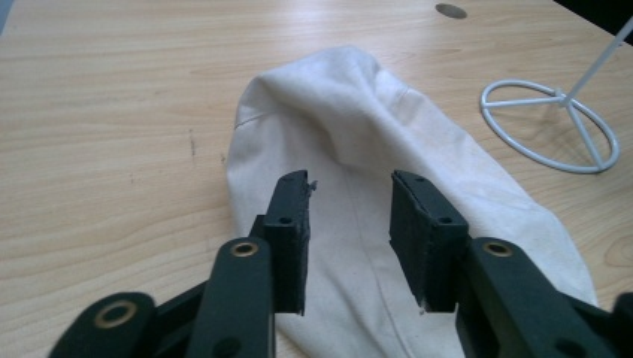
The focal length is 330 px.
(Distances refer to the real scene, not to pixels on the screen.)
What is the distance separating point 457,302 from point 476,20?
0.525 meters

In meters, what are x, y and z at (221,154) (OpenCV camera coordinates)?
(-0.073, -0.019, 0.249)

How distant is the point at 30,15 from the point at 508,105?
498 mm

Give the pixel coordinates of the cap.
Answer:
(357, 149)

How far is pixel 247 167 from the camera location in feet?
0.608

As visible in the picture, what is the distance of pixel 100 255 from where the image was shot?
0.619 feet

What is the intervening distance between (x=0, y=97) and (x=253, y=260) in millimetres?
317

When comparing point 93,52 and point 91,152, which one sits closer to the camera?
point 91,152

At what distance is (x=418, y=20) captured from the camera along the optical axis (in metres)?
0.451

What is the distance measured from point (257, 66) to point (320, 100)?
7.76 inches

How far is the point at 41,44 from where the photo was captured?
30.8 cm

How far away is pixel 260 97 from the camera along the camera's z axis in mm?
176

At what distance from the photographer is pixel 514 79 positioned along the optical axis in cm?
37.1

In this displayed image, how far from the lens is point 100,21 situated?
1.133ft

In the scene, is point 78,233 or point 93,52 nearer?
point 78,233

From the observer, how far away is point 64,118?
253 millimetres

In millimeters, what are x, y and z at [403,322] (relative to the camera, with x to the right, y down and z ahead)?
(46, 75, 169)
